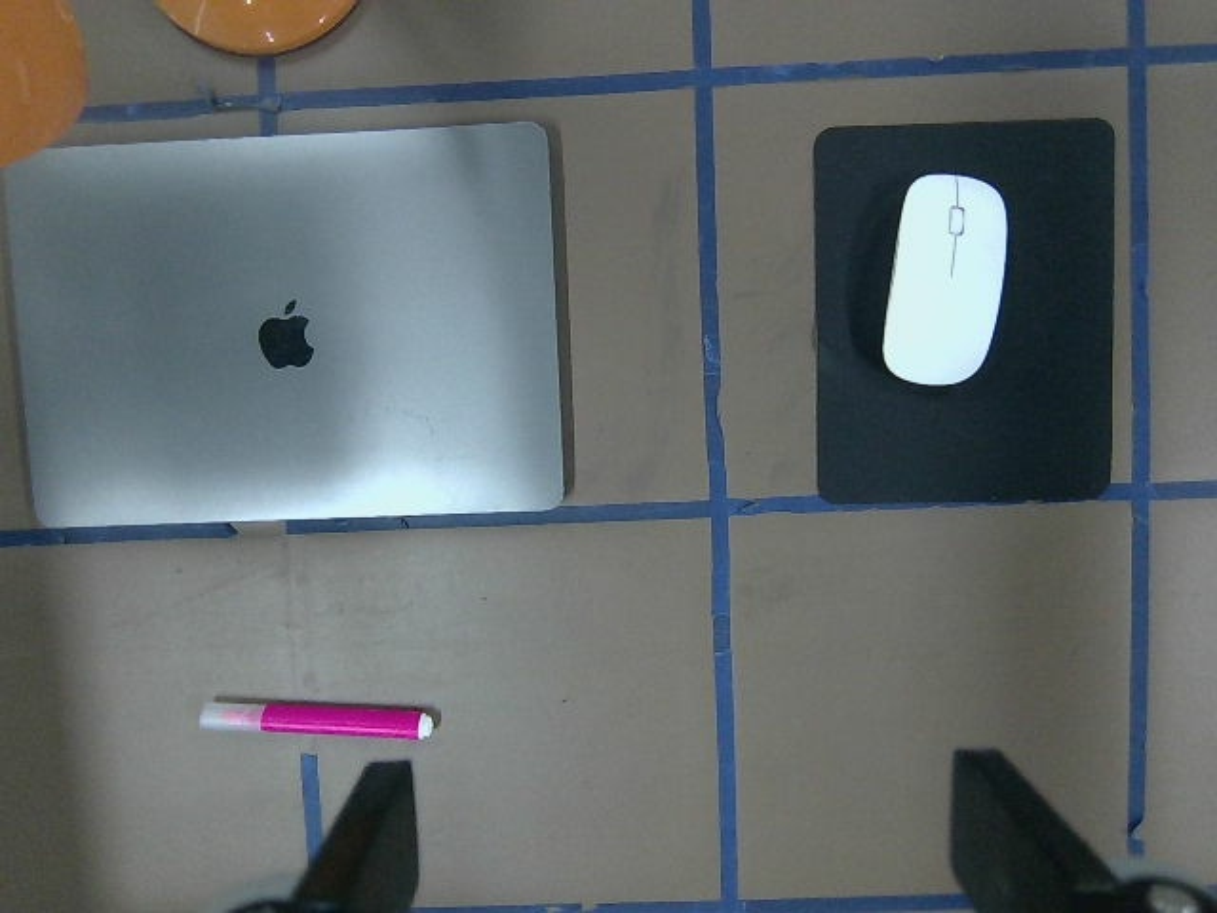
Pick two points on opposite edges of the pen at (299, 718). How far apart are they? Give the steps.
Physical span ≈ 13.7 cm
Opposite edges: (200, 713), (432, 725)
Span in pixels = √((432 - 200)² + (725 - 713)²) = 232 px
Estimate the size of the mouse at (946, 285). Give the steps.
Physical span ≈ 11.2 cm
Opposite edges: (932, 384), (962, 175)
Span in pixels = √((962 - 932)² + (384 - 175)²) = 211 px
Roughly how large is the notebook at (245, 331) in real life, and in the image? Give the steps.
Physical span ≈ 30.6 cm
Opposite edges: (18, 343), (556, 315)
Span in pixels = √((556 - 18)² + (343 - 315)²) = 539 px
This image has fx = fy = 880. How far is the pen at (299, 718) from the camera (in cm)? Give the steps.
Depth = focal length × physical span / span in pixels = 880 × 13.7 / 232 = 52.0 cm
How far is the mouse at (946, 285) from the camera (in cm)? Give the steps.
Depth = focal length × physical span / span in pixels = 880 × 11.2 / 211 = 46.7 cm
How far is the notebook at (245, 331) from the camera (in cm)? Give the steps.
Depth = focal length × physical span / span in pixels = 880 × 30.6 / 539 = 50.0 cm
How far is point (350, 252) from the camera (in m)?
0.488
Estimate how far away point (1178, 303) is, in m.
0.487
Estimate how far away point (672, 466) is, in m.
0.499
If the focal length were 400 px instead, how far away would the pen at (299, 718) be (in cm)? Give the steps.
Depth = focal length × physical span / span in pixels = 400 × 13.7 / 232 = 23.6 cm
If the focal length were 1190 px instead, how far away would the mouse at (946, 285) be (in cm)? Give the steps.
Depth = focal length × physical span / span in pixels = 1190 × 11.2 / 211 = 63.2 cm
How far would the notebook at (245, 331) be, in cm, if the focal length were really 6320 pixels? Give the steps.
Depth = focal length × physical span / span in pixels = 6320 × 30.6 / 539 = 358.8 cm
